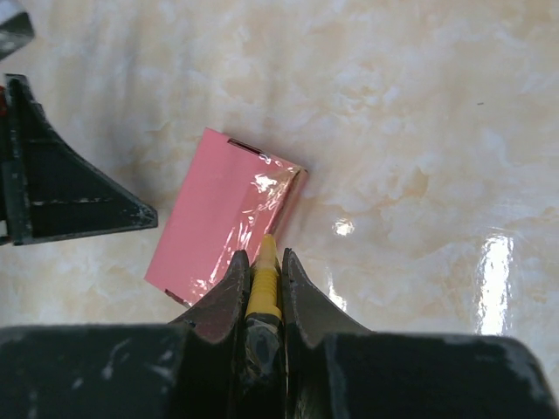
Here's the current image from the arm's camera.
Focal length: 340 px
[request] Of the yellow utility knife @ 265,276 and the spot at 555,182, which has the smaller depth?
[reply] the yellow utility knife @ 265,276
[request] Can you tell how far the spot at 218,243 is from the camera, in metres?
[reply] 0.245 metres
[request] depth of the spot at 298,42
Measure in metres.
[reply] 0.261 metres
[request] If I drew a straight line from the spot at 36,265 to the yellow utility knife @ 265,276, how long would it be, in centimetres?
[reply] 32.5 centimetres
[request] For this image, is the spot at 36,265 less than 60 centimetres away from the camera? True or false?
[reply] true
